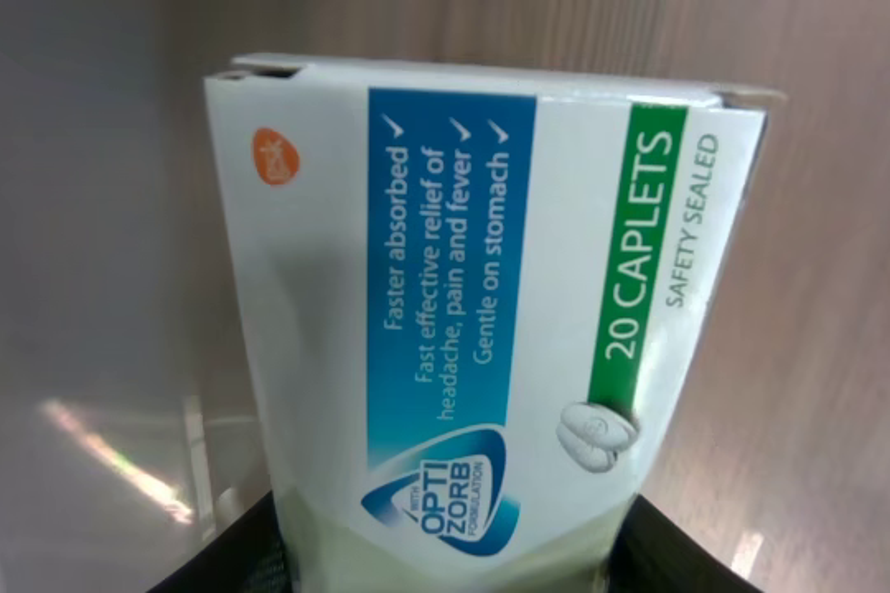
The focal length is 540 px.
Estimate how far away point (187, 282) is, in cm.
13.9
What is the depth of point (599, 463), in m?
0.062
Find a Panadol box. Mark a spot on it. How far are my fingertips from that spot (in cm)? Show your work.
Where the fingertips would meet: pixel (450, 487), depth ≈ 9.5 cm
Panadol box: pixel (482, 211), depth ≈ 5.0 cm
Forward = object depth − fingertip depth = 5.0 − 9.5 = -4.5 cm
Right of the fingertips ≈ 0.3 cm
Down from the fingertips ≈ -4.2 cm
Total distance = √(forward² + right² + down²) = √((-4.5)² + 0.3² + (-4.2)²) = 6.2 cm
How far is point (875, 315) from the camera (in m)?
0.140
